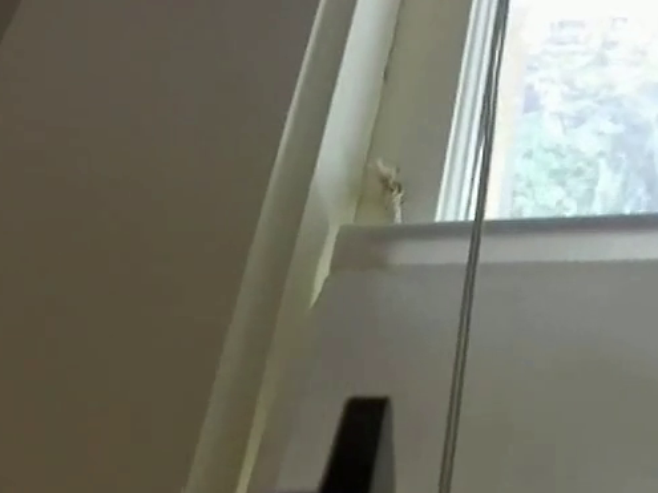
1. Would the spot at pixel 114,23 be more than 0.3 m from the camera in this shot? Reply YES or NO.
YES.
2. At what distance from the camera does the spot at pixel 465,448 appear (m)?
0.307 m.
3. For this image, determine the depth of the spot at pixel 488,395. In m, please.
0.316 m.
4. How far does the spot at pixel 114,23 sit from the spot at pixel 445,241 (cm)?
18.6 cm.
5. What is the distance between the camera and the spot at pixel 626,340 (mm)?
313 mm.
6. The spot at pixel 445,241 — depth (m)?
0.368 m.
